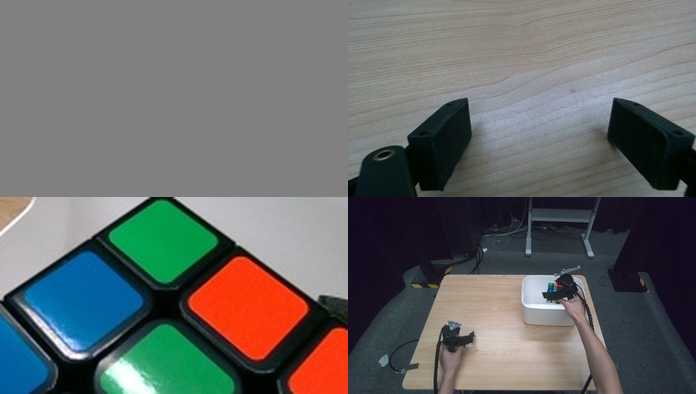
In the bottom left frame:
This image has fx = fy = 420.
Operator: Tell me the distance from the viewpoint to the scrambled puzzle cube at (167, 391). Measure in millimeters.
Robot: It's about 68 millimeters away.
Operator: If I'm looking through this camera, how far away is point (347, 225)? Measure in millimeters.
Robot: I'd say 176 millimeters.
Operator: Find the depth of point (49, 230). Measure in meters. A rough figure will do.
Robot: 0.24 meters from the camera.
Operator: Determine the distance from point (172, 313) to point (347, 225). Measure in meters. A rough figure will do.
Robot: About 0.12 meters apart.
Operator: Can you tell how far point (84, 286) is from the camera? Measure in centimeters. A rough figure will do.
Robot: Looks like 8 centimeters.
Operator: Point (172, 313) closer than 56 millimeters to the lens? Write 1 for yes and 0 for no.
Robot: 0
